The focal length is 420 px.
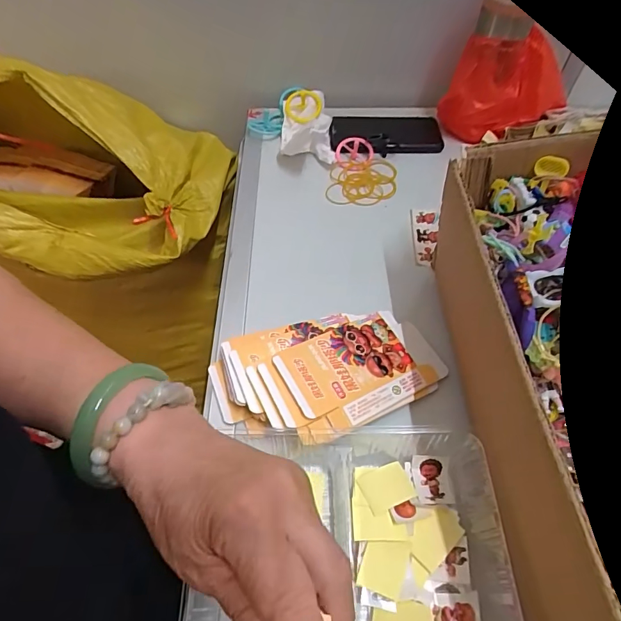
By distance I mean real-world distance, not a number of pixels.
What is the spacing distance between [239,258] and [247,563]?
1.660ft

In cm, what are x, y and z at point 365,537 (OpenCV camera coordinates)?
(4.0, 16.7, 31.0)

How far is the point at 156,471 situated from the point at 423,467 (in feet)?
0.709

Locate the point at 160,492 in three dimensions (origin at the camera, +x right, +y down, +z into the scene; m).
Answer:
(-0.072, 0.087, 0.203)

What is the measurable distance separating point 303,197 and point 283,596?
46.5cm

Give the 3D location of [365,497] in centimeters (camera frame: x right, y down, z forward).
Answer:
(4.2, 14.5, 32.7)

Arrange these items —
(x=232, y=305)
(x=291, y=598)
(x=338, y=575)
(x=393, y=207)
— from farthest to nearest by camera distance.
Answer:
(x=232, y=305)
(x=393, y=207)
(x=338, y=575)
(x=291, y=598)

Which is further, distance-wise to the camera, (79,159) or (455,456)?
(79,159)

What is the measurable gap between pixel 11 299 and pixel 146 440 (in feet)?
0.517

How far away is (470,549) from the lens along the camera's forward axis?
1.001 feet

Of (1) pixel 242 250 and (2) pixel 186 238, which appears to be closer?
(2) pixel 186 238

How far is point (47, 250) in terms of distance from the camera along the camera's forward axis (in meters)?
0.530

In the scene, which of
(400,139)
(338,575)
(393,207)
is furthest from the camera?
(400,139)

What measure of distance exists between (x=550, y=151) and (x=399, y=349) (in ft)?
0.689

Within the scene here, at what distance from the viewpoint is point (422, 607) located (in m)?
0.289

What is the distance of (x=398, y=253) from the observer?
483 millimetres

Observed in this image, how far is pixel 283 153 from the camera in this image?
562mm

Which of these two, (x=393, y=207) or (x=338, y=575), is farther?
(x=393, y=207)

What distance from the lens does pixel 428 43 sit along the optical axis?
0.560m

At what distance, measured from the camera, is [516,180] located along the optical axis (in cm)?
35.4

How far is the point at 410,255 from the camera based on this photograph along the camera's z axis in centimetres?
47.3

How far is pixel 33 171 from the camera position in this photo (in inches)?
26.62

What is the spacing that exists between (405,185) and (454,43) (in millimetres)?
231
